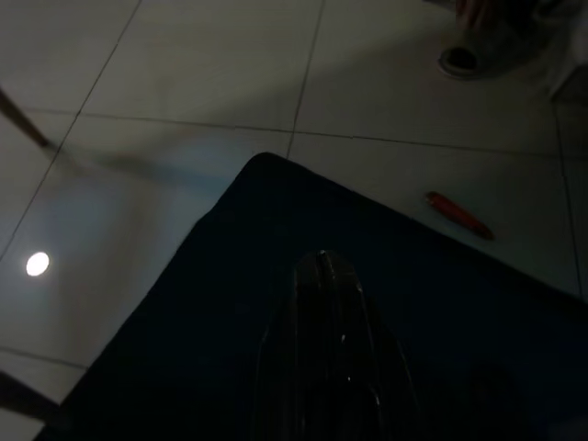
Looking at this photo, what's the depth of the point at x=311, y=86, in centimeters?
About 94.6 centimeters.
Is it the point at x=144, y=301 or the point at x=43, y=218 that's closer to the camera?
The point at x=144, y=301.
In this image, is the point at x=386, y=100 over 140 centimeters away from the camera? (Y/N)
N.
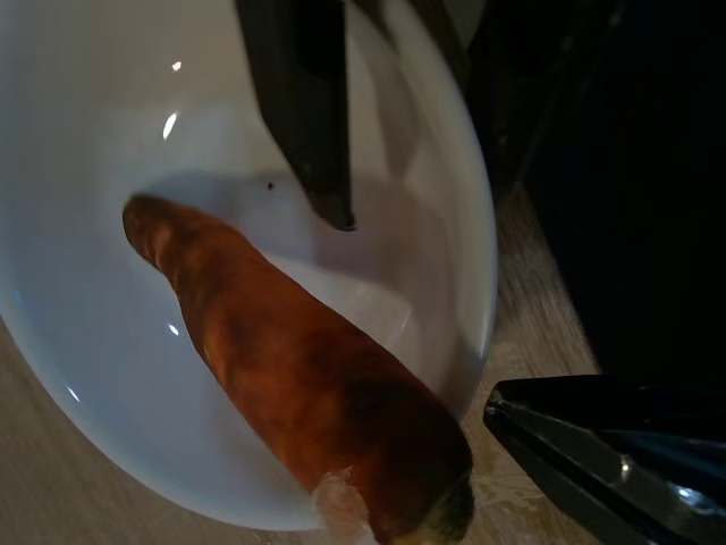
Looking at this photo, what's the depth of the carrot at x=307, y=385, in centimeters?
About 8.2 centimeters.
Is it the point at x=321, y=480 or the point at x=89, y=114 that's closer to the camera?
The point at x=321, y=480.
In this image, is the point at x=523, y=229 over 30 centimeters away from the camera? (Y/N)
N.
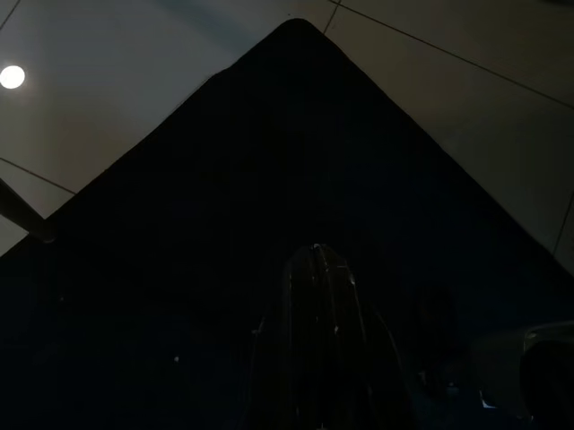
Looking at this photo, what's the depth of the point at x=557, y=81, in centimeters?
About 83.2 centimeters.
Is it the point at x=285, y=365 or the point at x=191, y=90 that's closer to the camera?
The point at x=285, y=365.
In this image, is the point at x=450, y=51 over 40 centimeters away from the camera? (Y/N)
Y.
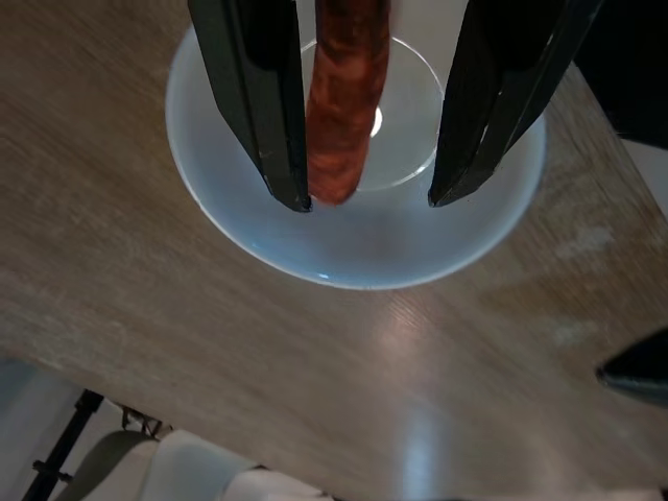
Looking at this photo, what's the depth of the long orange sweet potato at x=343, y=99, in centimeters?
About 13.7 centimeters.
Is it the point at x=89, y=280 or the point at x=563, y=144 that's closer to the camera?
The point at x=563, y=144.
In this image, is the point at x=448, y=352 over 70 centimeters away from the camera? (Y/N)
N.
